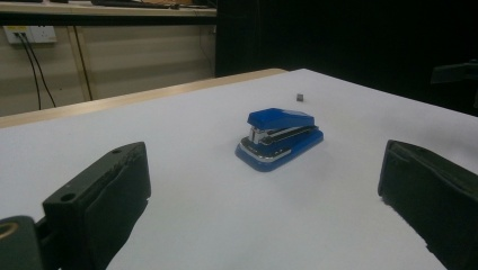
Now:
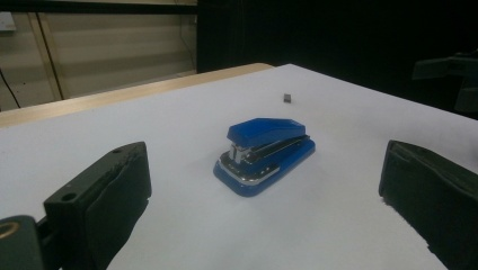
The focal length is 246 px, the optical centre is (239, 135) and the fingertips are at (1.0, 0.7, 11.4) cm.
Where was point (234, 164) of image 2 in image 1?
[252, 146]
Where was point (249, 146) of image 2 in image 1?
[266, 129]
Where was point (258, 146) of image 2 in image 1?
[273, 131]
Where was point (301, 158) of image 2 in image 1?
[311, 144]
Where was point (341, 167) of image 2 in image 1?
[346, 153]
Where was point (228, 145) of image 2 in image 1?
[247, 132]
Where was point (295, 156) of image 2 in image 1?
[306, 142]
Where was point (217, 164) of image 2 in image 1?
[238, 147]
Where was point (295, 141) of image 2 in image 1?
[306, 129]
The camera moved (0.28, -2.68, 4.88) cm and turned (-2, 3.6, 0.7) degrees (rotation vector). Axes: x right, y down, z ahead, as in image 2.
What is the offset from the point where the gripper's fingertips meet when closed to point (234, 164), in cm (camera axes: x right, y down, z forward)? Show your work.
In image 1: (252, 146)
Lens distortion: small
Without the rotation = (252, 146) rotated by (2, -3.6, -0.7) degrees = (237, 137)
Disparity in y = 137 - 164 = -27 px
Pixels from centre = 137 - 135 = 2 px
Depth = (focal length * move down - pixels from centre * move ahead) / disparity = (246 * (-2.68) - 2 * 4.88) / (-27) = (-659.28 - 9.76) / (-27) = -669.04 / (-27) = 24.8 cm
Right of the camera = (x - centre x) * depth / focal length = (234 - 239) * 24.8 / 246 = -0.5 cm
Down from the camera = (y - centre y) * depth / focal length = (164 - 135) * 24.8 / 246 = 2.9 cm
From the fingertips = (right, down, depth) - fingertips = (-0.5, 2.9, 24.8) - (1.0, 0.7, 11.4) = (-1.5, 2.2, 13.4) cm
Between the fingers? no
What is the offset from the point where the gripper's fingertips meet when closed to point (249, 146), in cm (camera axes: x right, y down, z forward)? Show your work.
In image 1: (266, 129)
Lens distortion: small
Without the rotation = (266, 129) rotated by (2, -3.6, -0.7) degrees = (250, 120)
Disparity in y = 120 - 146 = -26 px
Pixels from centre = 120 - 135 = -15 px
Depth = (focal length * move down - pixels from centre * move ahead) / disparity = (246 * (-2.68) - (-15) * 4.88) / (-26) = (-659.28 - (-73.2)) / (-26) = -586.08 / (-26) = 22.5 cm
Right of the camera = (x - centre x) * depth / focal length = (249 - 239) * 22.5 / 246 = 0.9 cm
Down from the camera = (y - centre y) * depth / focal length = (146 - 135) * 22.5 / 246 = 1.0 cm
From the fingertips = (right, down, depth) - fingertips = (0.9, 1.0, 22.5) - (1.0, 0.7, 11.4) = (-0.1, 0.3, 11.1) cm
Between the fingers? no
